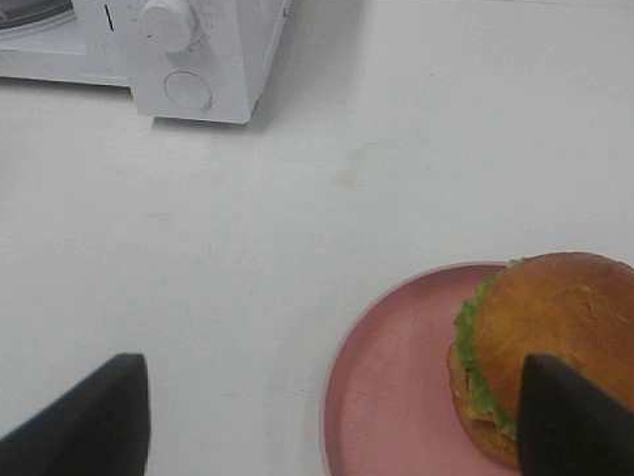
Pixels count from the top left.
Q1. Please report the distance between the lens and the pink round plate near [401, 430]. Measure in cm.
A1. 35.5cm

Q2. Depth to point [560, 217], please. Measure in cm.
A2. 47.1cm

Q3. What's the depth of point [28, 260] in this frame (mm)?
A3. 455mm

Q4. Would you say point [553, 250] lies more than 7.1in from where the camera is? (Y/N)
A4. Y

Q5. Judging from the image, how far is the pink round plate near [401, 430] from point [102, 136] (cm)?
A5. 34.6cm

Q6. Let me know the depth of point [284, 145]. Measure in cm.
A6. 53.1cm

